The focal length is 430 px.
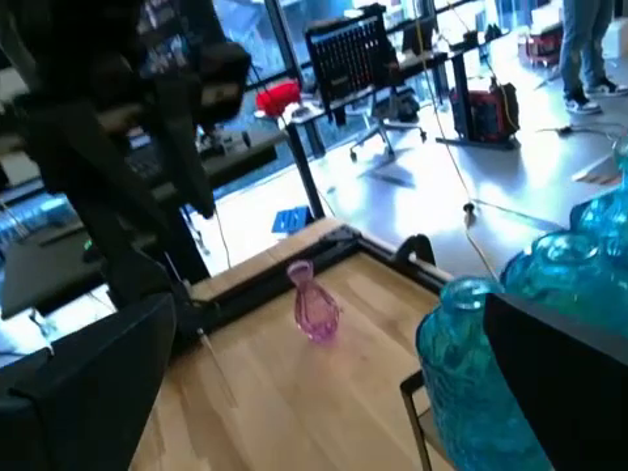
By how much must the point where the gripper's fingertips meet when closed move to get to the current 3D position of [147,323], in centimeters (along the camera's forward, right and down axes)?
(-2.3, -4.0, 0.0)

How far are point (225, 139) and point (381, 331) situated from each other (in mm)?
790

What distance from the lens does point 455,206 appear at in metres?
2.600

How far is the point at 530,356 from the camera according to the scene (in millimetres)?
92

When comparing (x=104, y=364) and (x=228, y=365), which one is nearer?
(x=104, y=364)

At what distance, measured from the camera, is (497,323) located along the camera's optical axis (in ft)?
0.345

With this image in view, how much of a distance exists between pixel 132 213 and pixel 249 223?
9.866 feet

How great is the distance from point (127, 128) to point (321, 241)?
0.581 meters

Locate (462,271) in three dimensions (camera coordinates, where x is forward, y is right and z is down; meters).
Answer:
(2.030, 0.698, 0.169)

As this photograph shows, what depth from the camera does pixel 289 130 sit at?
7.918 ft

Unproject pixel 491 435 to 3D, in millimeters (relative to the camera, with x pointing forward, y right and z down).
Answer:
(215, 88, 100)

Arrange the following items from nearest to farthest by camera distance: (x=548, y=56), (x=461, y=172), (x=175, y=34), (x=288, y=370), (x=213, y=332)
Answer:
(x=288, y=370) < (x=213, y=332) < (x=175, y=34) < (x=461, y=172) < (x=548, y=56)

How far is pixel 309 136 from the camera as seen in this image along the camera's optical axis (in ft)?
12.853

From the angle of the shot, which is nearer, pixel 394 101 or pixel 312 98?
pixel 312 98

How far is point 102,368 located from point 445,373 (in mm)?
177

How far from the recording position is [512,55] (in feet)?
14.946

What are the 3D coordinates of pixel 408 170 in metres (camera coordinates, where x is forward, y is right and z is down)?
(3.269, 0.720, -0.495)

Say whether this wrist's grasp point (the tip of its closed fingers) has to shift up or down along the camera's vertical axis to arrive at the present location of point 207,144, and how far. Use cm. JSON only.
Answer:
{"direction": "up", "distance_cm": 27.0}

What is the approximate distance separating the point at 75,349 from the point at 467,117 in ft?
11.397

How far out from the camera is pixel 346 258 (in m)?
0.764

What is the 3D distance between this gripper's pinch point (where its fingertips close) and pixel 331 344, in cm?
49.0

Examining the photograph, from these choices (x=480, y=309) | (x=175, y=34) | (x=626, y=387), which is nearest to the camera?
(x=626, y=387)

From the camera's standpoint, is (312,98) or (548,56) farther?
(548,56)

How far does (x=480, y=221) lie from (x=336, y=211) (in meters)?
1.017

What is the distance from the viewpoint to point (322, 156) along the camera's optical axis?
3990mm

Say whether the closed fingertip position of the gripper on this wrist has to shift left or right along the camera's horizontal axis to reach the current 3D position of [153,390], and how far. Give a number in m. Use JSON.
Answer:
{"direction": "left", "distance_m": 0.041}

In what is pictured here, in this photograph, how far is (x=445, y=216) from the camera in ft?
8.300
